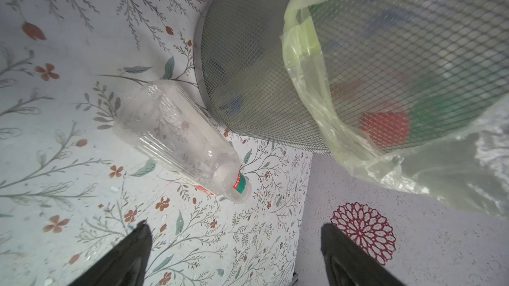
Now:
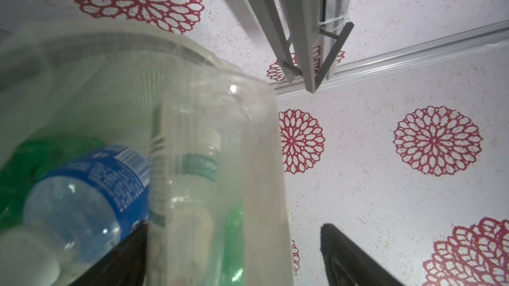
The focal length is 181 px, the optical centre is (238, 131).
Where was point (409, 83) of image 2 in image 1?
out of view
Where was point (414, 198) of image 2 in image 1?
out of view
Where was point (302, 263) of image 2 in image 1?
[395, 256]
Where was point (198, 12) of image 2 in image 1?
out of view
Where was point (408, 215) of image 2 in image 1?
out of view
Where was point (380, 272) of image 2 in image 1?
on the gripper
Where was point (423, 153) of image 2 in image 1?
out of view
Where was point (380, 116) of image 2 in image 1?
out of view
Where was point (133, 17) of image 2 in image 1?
out of view
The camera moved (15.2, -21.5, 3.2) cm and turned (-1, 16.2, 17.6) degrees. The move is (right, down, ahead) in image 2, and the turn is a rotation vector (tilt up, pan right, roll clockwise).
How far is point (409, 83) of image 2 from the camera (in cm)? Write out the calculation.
Same point in image 1: out of view, so can't triangulate
Depth ≈ 49.0 cm
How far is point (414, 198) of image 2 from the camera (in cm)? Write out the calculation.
Same point in image 1: out of view, so can't triangulate
Depth ≈ 47.8 cm
